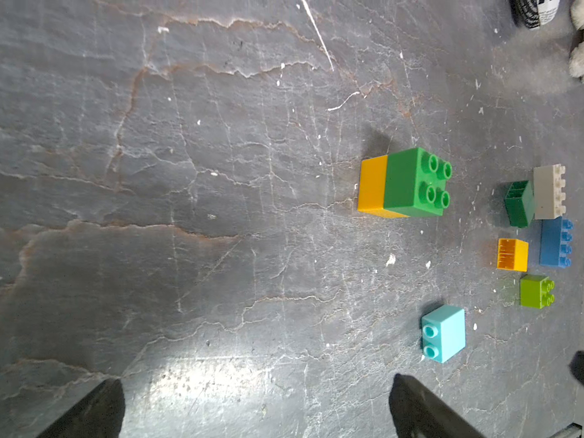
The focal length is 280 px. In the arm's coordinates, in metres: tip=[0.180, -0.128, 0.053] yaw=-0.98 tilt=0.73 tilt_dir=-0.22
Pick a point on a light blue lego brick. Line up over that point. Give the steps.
Light blue lego brick: at (443, 323)
Spot straight below the gripper: (208, 354)
Error right in the picture: about 0.189 m
Error up in the picture: about -0.011 m (measured in the arm's xy plane; from this camera angle, the point appears above the landing spot)
Picture right, in the arm's axes = (cos(yaw), sin(yaw)) = (cos(-0.98), sin(-0.98)) = (0.557, -0.830)
Picture up, in the arm's axes = (-sin(yaw), cos(yaw)) = (0.830, 0.557)
Move = error right * picture right + error up * picture up = 0.189 * (0.557, -0.830) + (-0.011) * (0.830, 0.557) = (0.096, -0.163) m
Goal = tip + move = (0.180, -0.128) + (0.096, -0.163) = (0.276, -0.291) m
Distance to move = sqrt(0.096^2 + (-0.163)^2) = 0.189 m
Lined up before the move (within 0.02 m)? 0.189 >= 0.02, so no
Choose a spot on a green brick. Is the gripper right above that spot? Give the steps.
Green brick: at (418, 172)
Spot straight below the gripper: (208, 354)
Error right in the picture: about 0.105 m
Error up in the picture: about 0.085 m
Picture right, in the arm's axes = (cos(yaw), sin(yaw)) = (cos(-0.98), sin(-0.98)) = (0.557, -0.830)
Picture up, in the arm's axes = (-sin(yaw), cos(yaw)) = (0.830, 0.557)
Move = error right * picture right + error up * picture up = 0.105 * (0.557, -0.830) + 0.085 * (0.830, 0.557) = (0.129, -0.040) m
Goal = tip + move = (0.180, -0.128) + (0.129, -0.040) = (0.309, -0.168) m
Distance to move = sqrt(0.129^2 + (-0.040)^2) = 0.135 m
Lined up (within 0.02 m)? 0.135 >= 0.02, so no
